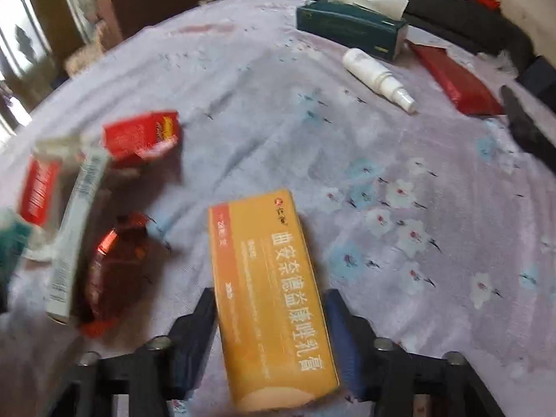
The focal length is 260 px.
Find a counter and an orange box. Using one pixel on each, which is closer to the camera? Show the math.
Counter: pixel (420, 274), depth ~ 13.2 cm
Orange box: pixel (270, 299), depth ~ 10.9 cm
Comparison: 10.9 < 13.2
Answer: orange box
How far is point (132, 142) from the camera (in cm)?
18.0
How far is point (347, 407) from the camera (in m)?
0.103
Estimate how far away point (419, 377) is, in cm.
6.1
